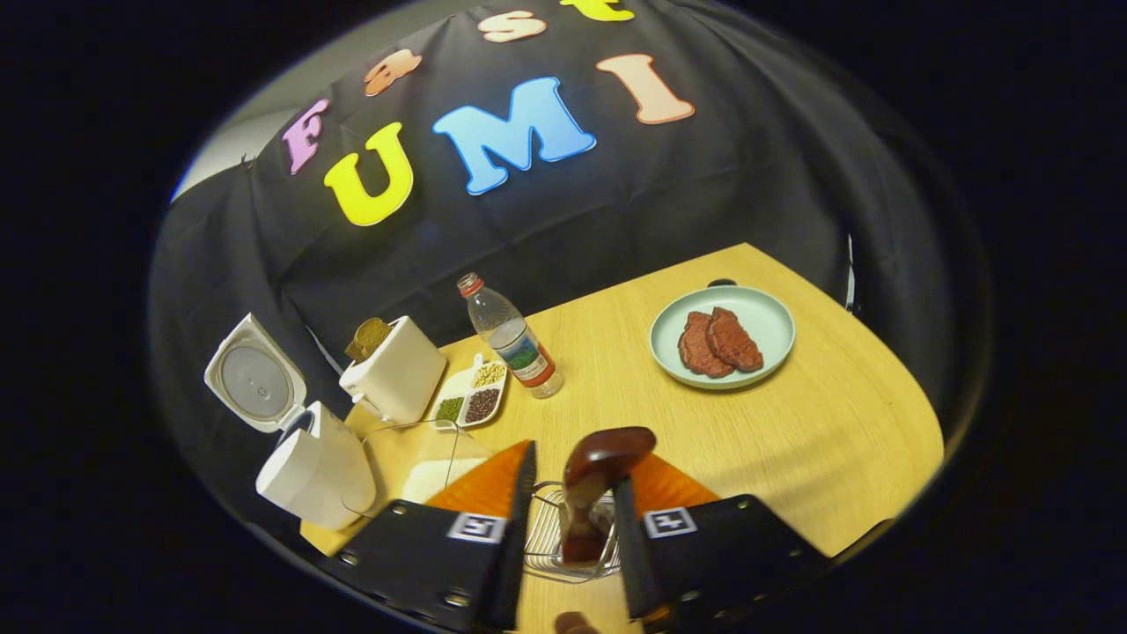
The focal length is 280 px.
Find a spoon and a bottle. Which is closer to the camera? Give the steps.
Spoon: at (594, 489), depth ≈ 9.5 cm
Bottle: at (512, 339), depth ≈ 35.1 cm
Compare the depths: 9.5 < 35.1
Closer: spoon
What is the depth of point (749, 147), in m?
0.468
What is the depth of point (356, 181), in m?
0.562
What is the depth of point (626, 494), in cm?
8.5
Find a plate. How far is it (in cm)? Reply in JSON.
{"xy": [775, 339], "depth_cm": 28.8}
